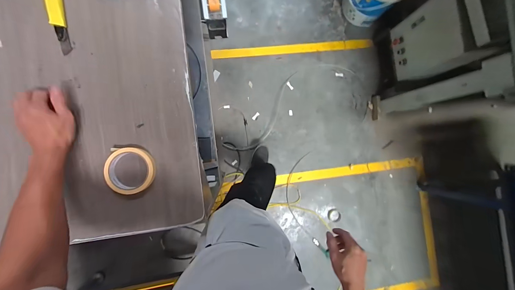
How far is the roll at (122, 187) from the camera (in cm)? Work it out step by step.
Edge pixels: (103, 170), (155, 170)
Actual size: about 11.3 cm
Apparent size = 155 - 103 = 52 px
Focal length: about 220 px
Distance = focal length * actual size / apparent size = 220 * 11.3 / 52 = 47.8 cm
